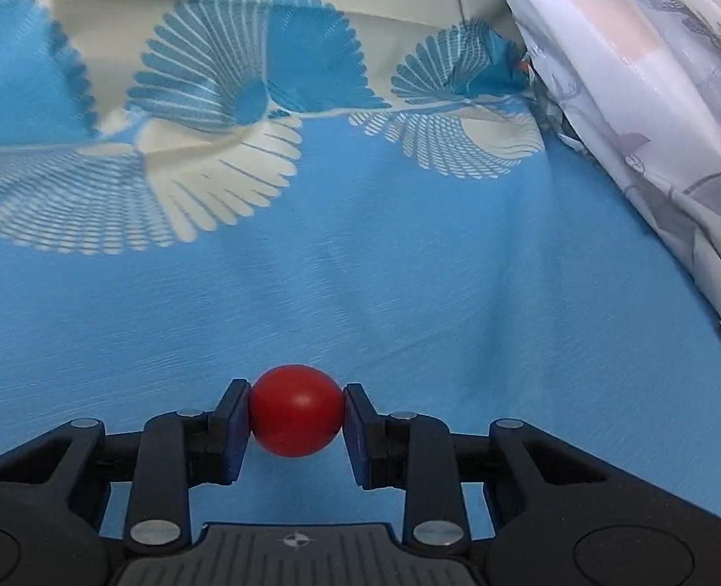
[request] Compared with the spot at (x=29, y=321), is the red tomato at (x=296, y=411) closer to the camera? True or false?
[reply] True.
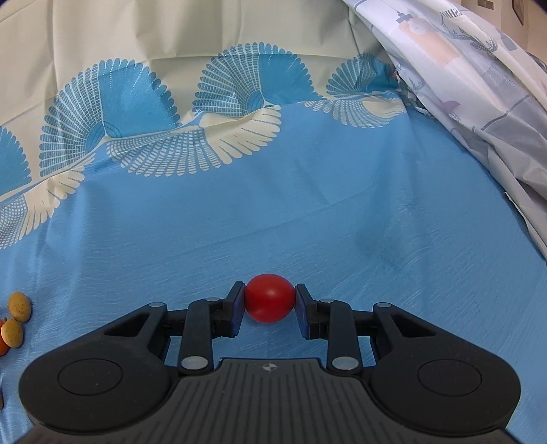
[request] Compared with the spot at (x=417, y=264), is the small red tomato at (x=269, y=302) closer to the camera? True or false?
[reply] True.
